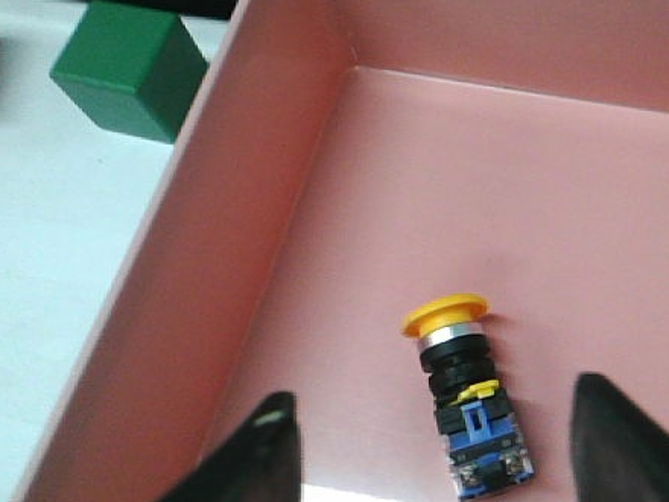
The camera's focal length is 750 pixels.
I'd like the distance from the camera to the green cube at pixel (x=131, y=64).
roughly 14.1 inches
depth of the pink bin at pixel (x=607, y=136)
roughly 14.6 inches
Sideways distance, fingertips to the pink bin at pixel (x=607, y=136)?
3.3 inches right
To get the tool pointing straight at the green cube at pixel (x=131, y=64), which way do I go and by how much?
5.8 inches left, 0.9 inches up
